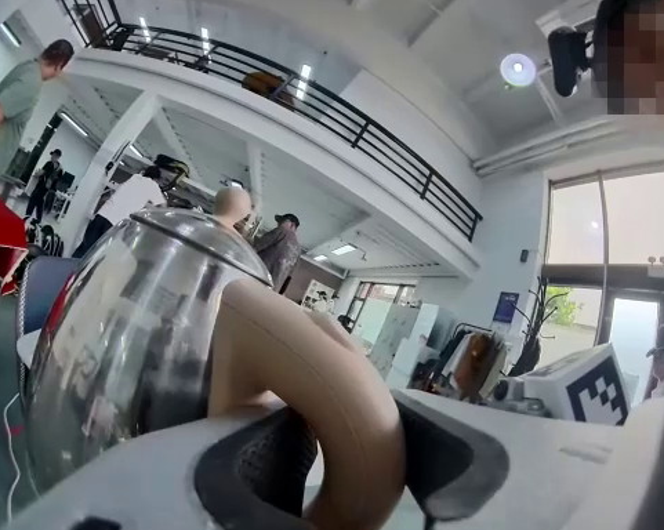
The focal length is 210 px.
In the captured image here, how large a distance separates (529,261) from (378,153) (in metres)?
2.788

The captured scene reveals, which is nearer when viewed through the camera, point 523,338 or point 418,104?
point 523,338

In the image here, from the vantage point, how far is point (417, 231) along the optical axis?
283.9 centimetres

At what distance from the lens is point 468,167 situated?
372.1 centimetres

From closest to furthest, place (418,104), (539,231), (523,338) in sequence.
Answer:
(523,338), (539,231), (418,104)

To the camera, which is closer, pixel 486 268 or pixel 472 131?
pixel 486 268

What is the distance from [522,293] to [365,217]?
2715 millimetres

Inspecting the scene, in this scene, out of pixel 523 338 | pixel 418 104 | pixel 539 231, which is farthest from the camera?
pixel 418 104

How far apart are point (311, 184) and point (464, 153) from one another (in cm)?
325.6

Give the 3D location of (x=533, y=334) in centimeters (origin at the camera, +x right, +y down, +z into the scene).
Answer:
(131.8, 42.1, 95.7)

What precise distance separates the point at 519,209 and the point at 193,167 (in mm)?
6628

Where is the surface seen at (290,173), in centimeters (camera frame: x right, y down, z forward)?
(-69.0, -152.1, 335.7)

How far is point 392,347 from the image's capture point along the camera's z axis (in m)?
3.626

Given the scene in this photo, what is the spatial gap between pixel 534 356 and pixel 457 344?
169.8 centimetres

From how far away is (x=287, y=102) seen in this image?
2.604m

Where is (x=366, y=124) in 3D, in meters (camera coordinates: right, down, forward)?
(0.482, -2.148, 2.895)

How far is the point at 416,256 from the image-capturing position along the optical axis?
418.8 cm

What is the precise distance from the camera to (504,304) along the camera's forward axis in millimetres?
2421

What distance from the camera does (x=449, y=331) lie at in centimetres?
309.1

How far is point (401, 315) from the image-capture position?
388.9cm

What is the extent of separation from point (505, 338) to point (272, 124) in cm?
391.0

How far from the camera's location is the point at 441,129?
3487 millimetres

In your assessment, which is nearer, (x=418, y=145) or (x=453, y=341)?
(x=453, y=341)
